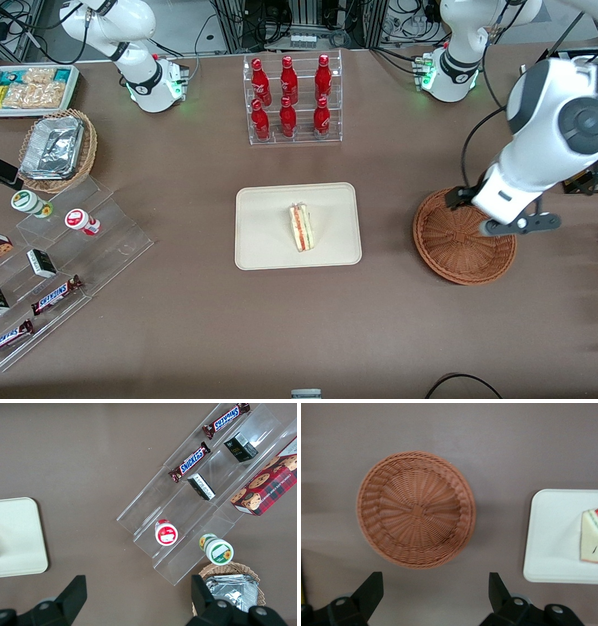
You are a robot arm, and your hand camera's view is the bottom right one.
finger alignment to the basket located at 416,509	left: 7.8 cm, then up: 1.9 cm
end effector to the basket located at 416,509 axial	32.4 cm
